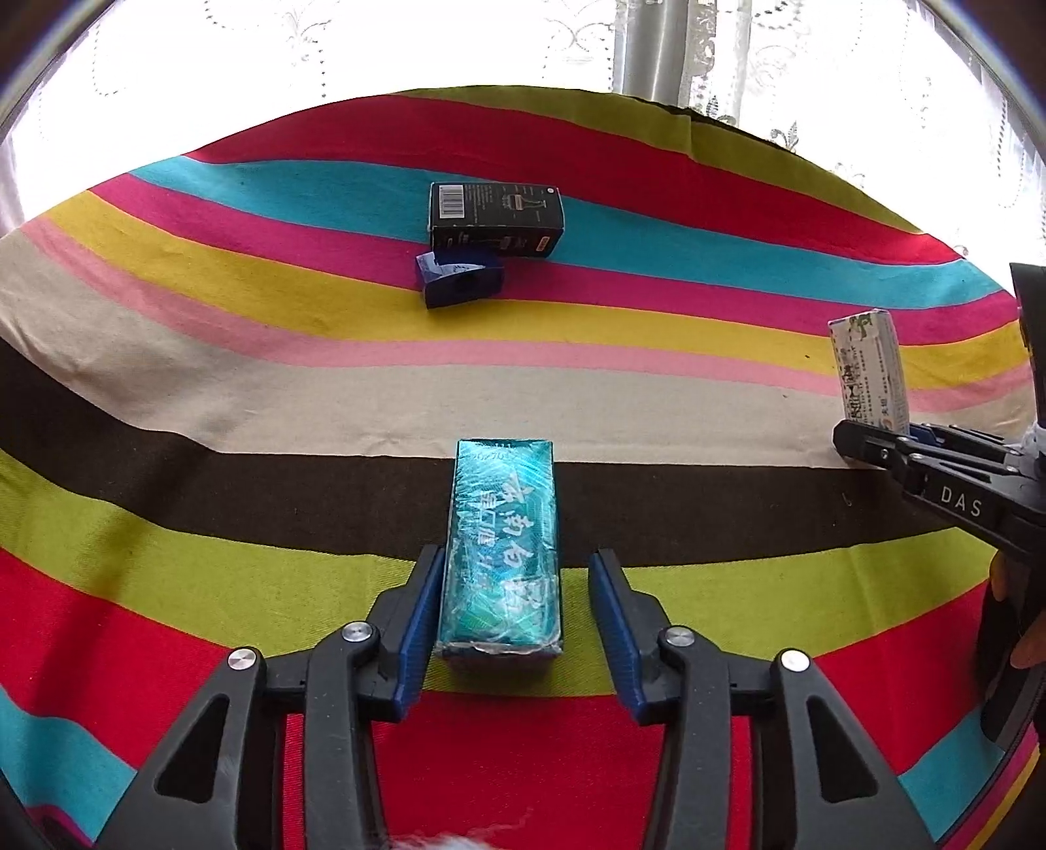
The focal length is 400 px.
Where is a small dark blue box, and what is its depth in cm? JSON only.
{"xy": [461, 278], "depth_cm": 21.9}
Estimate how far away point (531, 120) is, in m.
0.229
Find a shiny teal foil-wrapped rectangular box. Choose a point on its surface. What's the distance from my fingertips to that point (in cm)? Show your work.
Where the fingertips would meet: pixel (515, 556), depth ≈ 13.1 cm
Shiny teal foil-wrapped rectangular box: pixel (504, 550), depth ≈ 10.4 cm
Forward = object depth - fingertip depth = 10.4 - 13.1 = -2.7 cm
Right of the fingertips ≈ -0.3 cm
Down from the fingertips ≈ -0.9 cm
Distance = √(forward² + right² + down²) = √((-2.7)² + (-0.3)² + (-0.9)²) = 2.9 cm
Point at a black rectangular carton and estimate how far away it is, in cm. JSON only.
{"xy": [495, 220], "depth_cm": 21.1}
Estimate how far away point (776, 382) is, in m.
0.199
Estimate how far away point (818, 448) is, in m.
0.166
